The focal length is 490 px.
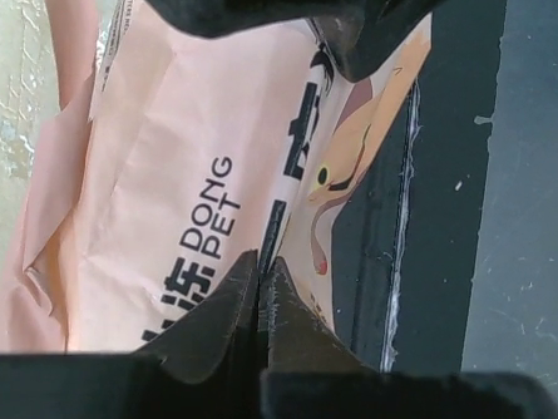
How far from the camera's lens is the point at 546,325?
303 mm

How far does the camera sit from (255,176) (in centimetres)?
15.7

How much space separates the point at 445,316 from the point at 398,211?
0.233ft

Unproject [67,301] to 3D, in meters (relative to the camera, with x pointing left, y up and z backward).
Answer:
(0.071, -0.031, -0.167)

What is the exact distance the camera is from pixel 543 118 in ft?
0.944

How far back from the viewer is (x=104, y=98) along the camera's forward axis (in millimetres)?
160

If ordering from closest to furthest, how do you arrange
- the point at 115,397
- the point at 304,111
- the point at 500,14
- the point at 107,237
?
1. the point at 115,397
2. the point at 304,111
3. the point at 107,237
4. the point at 500,14

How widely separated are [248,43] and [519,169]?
0.679 feet

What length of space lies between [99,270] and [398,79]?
0.131 m

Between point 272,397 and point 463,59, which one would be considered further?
point 463,59

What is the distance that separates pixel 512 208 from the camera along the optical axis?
0.958ft

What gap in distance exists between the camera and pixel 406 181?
0.284 meters

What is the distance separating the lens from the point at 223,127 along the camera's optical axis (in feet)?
0.516

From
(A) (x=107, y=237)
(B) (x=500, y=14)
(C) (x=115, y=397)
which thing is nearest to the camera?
(C) (x=115, y=397)

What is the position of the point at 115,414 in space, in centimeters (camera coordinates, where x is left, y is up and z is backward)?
(1.1, -1.3, -3.3)

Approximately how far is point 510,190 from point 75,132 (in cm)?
24.5

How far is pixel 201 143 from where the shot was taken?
0.158 m

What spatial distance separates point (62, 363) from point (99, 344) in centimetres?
13.3

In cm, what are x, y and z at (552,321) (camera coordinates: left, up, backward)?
(-17.1, -7.0, -30.3)

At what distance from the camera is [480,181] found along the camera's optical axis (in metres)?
0.288

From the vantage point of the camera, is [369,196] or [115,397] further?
[369,196]

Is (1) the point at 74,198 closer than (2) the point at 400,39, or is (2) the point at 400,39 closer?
(2) the point at 400,39

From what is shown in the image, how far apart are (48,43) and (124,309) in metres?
0.175
